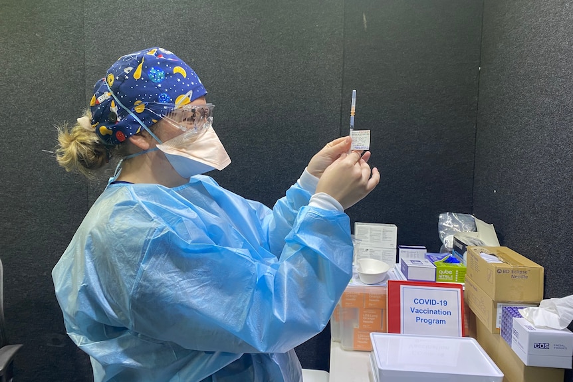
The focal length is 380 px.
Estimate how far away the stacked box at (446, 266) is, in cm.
136.8
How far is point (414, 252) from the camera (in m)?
1.479
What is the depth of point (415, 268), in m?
1.347
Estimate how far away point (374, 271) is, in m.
1.425
